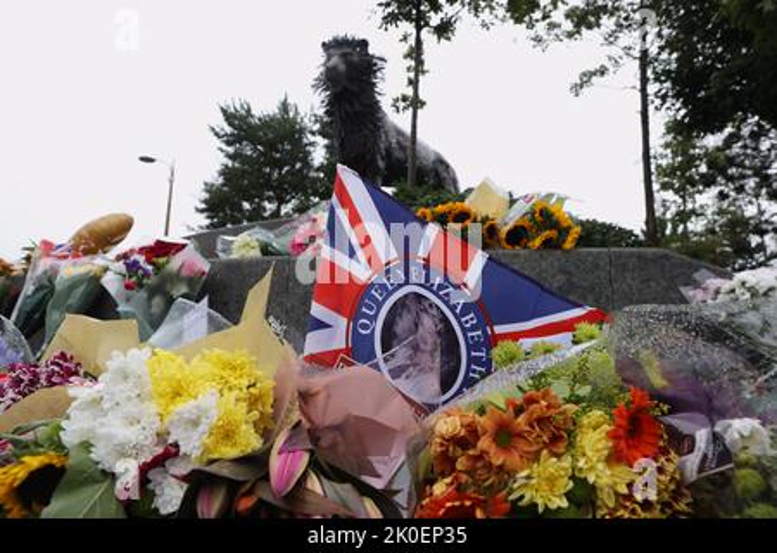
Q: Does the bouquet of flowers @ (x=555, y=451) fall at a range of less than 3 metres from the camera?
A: Yes
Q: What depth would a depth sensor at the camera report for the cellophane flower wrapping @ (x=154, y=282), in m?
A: 2.73
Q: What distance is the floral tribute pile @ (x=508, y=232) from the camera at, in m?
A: 2.90
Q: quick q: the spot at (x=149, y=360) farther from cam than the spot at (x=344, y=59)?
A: No
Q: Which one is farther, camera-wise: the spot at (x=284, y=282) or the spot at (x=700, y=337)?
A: spot at (x=284, y=282)
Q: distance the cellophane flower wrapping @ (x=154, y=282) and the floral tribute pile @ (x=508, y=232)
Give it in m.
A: 0.92
